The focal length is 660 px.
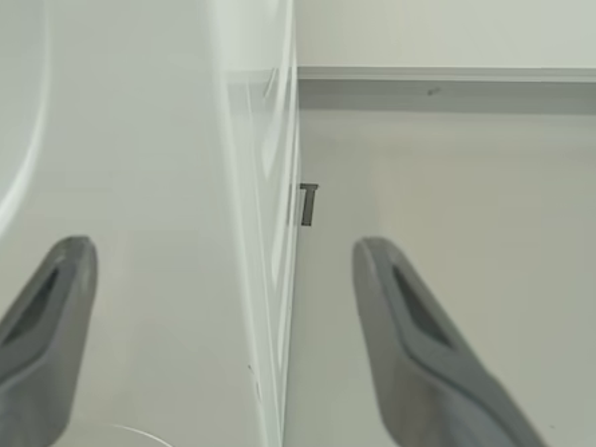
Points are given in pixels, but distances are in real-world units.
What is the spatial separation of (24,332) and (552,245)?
0.689m

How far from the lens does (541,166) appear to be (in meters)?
0.807

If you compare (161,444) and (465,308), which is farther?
(465,308)

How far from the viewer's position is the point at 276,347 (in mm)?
434

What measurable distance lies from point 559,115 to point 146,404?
0.705m

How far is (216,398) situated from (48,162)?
0.174 metres

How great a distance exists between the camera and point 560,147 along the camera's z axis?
2.746ft

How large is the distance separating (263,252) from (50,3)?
0.171 meters

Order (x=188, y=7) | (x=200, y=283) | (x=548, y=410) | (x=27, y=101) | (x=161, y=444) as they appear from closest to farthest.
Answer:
(x=188, y=7) → (x=27, y=101) → (x=200, y=283) → (x=161, y=444) → (x=548, y=410)

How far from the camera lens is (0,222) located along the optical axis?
0.289 m

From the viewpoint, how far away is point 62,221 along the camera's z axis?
0.930 feet

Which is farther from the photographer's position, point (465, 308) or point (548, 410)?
point (465, 308)

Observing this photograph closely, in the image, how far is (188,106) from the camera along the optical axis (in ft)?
0.803

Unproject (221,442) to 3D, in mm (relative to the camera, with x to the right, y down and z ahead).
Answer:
(-47, 132, 400)

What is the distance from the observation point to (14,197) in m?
0.281

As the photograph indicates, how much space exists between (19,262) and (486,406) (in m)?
0.272

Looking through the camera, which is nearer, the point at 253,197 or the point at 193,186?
the point at 193,186

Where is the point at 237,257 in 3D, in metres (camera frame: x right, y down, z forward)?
(-0.028, 0.015, 0.298)

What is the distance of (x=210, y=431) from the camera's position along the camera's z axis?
1.292 feet

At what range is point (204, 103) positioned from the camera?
9.61 inches

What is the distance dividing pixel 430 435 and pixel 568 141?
83.4cm

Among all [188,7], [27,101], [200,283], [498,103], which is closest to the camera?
[188,7]

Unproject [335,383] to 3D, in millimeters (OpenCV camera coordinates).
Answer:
(29, 135, 574)
